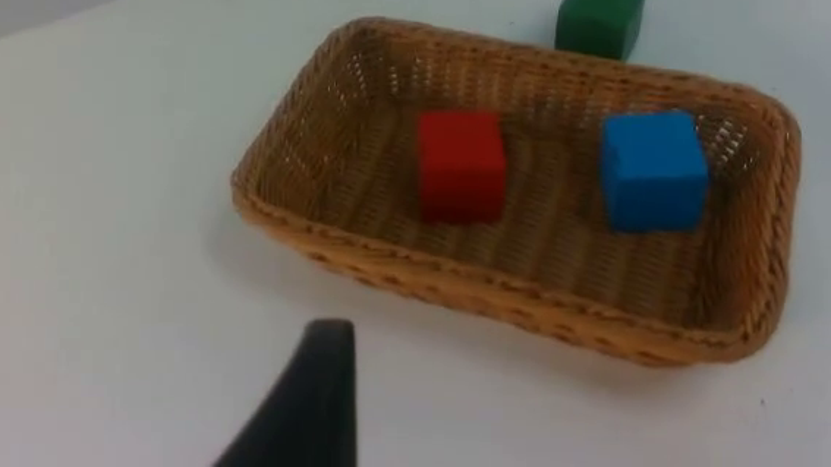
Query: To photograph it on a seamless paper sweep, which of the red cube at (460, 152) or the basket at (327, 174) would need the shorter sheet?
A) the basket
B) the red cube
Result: B
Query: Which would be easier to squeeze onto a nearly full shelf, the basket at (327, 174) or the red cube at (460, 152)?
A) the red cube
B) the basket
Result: A
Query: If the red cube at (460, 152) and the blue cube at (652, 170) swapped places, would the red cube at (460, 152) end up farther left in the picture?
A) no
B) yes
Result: A
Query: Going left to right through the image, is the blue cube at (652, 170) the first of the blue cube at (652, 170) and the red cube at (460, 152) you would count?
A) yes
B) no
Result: B
